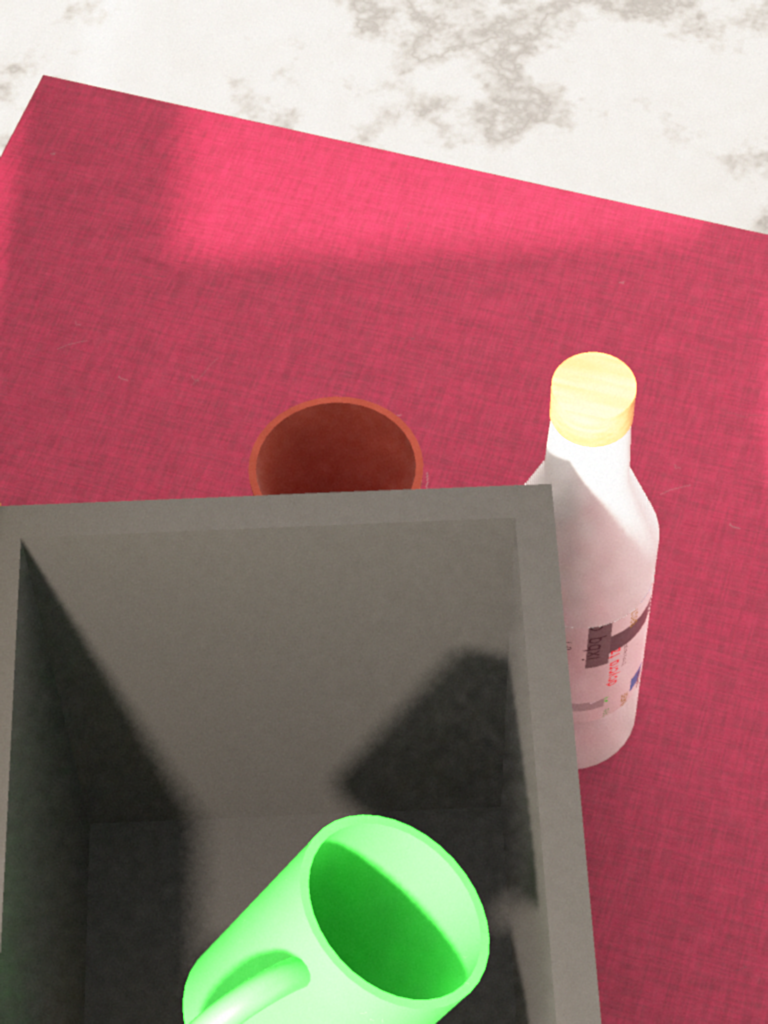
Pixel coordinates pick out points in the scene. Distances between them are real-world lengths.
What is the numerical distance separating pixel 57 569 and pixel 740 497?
0.377 meters

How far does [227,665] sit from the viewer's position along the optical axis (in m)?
0.965

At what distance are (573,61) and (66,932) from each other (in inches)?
58.41

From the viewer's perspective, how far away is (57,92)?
130.6 centimetres

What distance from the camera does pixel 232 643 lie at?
3.122ft

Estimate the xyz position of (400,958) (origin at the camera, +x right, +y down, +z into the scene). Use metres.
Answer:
(0.005, 0.146, 0.834)

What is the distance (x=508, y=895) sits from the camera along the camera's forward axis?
1.038 metres

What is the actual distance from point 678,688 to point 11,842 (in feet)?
1.207

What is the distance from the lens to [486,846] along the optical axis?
1.059 meters

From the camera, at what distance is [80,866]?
1027 mm

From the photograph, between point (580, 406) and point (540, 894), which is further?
point (580, 406)

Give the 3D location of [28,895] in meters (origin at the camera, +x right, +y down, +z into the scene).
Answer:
(-0.121, 0.131, 0.870)

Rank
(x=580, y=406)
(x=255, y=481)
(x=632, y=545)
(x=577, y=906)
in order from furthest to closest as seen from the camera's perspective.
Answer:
(x=255, y=481)
(x=632, y=545)
(x=580, y=406)
(x=577, y=906)

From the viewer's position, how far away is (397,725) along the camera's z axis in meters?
1.008

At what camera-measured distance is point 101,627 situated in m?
0.939

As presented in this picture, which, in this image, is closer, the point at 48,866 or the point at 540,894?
the point at 540,894

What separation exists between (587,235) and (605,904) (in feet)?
1.175
